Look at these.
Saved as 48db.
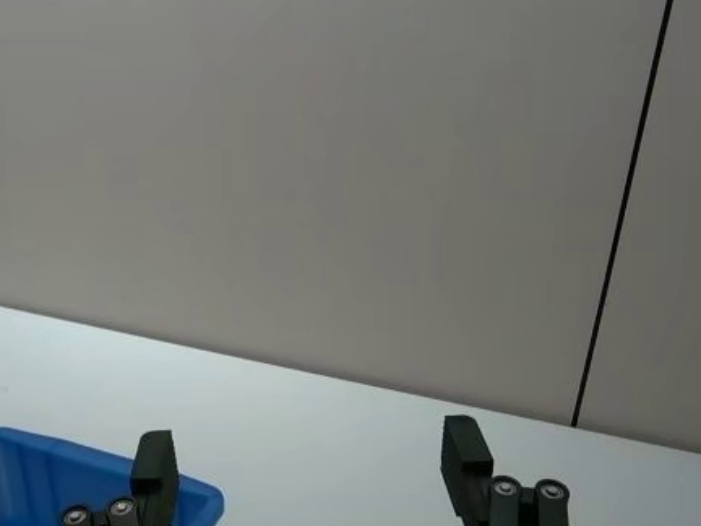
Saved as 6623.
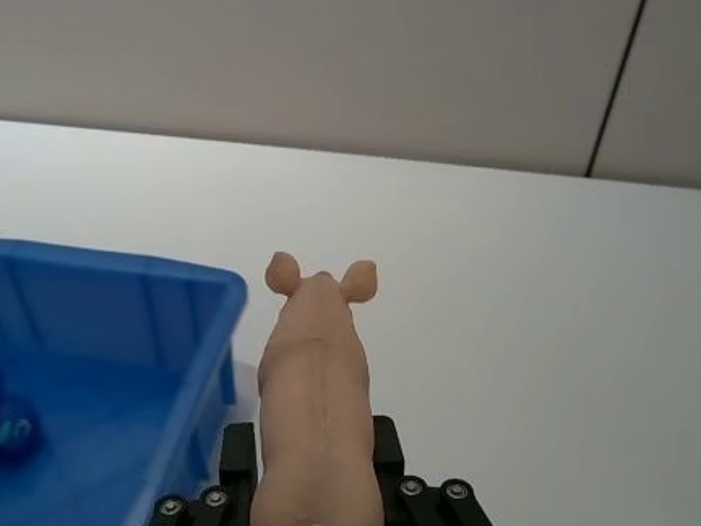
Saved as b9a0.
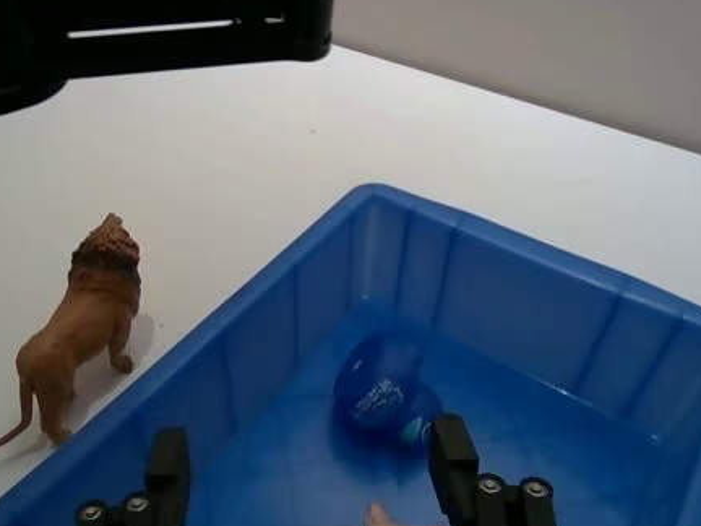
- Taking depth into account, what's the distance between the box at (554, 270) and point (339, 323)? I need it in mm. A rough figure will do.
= 109
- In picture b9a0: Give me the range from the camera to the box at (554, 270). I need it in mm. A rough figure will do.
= 277
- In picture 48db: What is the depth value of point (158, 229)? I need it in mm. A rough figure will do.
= 643
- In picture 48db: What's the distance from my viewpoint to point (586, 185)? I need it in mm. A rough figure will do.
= 517
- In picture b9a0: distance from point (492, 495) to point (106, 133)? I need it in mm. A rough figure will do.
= 409
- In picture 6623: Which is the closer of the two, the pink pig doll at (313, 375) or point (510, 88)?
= pink pig doll at (313, 375)
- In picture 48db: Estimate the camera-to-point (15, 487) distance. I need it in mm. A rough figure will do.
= 409
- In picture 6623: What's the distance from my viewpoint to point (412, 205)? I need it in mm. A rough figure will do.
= 491
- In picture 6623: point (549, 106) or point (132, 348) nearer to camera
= point (132, 348)
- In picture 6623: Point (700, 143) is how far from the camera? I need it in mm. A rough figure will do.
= 517
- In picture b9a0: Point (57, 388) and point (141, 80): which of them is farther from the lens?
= point (141, 80)
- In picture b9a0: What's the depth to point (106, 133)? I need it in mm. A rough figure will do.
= 465
